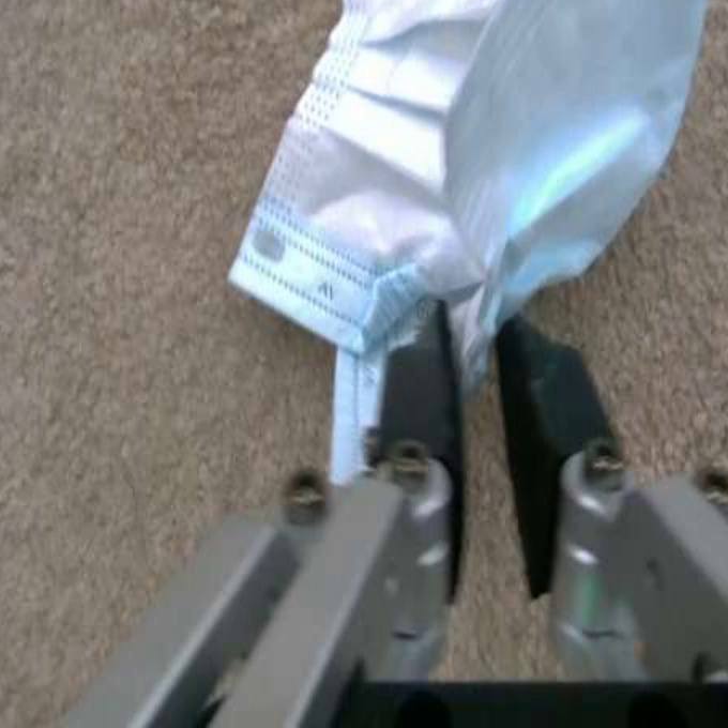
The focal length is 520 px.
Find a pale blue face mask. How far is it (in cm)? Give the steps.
Location: (405, 178)
Opposite edges: (285, 130), (603, 248)
Apparent size = sqrt((603 - 285)^2 + (248 - 130)^2) = 339 px
Physical size: about 7.9 cm
Depth = focal length * physical size / apparent size = 520 * 7.9 / 339 = 12.1 cm
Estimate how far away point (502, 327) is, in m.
0.116
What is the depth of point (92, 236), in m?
0.143
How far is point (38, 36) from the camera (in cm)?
14.2
